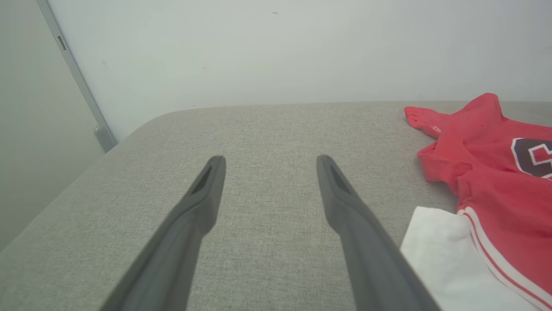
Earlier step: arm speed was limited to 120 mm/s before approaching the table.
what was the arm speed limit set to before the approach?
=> The arm speed was limited to 120 mm/s.
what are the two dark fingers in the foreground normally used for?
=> They are used to grip and pick up objects.
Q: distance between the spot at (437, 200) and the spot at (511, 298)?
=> It comes to 0.093m.
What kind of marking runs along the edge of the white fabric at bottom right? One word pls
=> Stripe
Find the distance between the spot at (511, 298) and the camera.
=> 0.159m or so.
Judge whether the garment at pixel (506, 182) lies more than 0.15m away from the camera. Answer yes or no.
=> Yes.
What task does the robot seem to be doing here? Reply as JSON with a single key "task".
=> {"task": "handling or folding a red and white garment"}
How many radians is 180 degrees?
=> Pi, about 3.14 radians
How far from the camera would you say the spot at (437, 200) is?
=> Looks like 0.230m.
